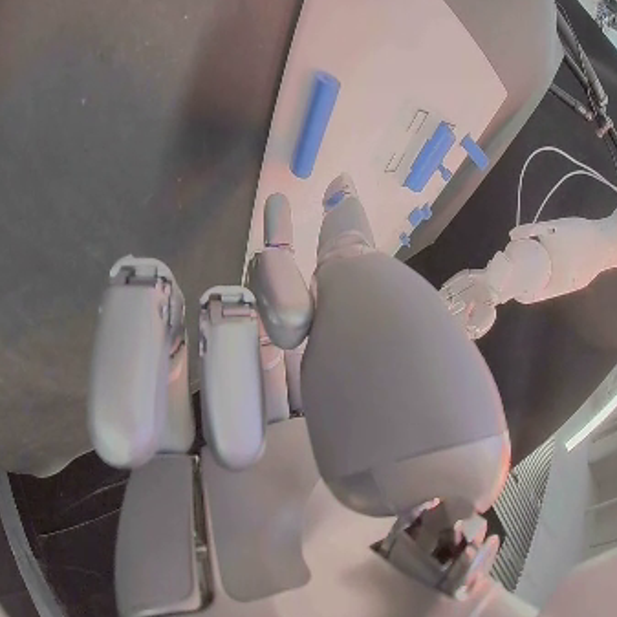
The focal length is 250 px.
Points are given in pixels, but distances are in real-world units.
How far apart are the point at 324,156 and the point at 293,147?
0.03 meters

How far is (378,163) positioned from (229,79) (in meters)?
0.14

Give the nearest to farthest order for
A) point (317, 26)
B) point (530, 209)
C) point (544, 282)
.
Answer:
point (317, 26), point (544, 282), point (530, 209)

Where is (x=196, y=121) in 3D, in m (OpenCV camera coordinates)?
(-0.052, -0.065, 0.091)

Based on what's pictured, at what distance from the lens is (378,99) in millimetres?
134

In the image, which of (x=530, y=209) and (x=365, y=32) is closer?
(x=365, y=32)

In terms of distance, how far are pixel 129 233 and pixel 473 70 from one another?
29.9cm

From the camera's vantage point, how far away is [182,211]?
124 millimetres

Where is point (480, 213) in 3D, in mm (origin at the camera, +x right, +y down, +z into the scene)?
(564, -237, 656)

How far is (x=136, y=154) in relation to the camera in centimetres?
8.4

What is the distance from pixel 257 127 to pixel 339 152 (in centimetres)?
6.8

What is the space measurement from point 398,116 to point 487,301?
0.35 meters

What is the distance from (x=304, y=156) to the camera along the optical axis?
122 mm

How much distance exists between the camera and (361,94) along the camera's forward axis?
124 millimetres

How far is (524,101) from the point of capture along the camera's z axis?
12.33 inches

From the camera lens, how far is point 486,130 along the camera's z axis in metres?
0.30

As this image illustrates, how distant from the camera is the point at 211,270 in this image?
0.18 meters

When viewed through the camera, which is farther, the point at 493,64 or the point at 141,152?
the point at 493,64

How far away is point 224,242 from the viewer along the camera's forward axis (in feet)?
0.55

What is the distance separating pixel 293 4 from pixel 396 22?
6.6 centimetres

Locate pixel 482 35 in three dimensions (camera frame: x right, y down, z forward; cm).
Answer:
(15.3, -18.9, 12.5)

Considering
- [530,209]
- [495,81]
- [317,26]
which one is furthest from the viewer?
[530,209]

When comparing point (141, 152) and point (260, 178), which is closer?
point (141, 152)
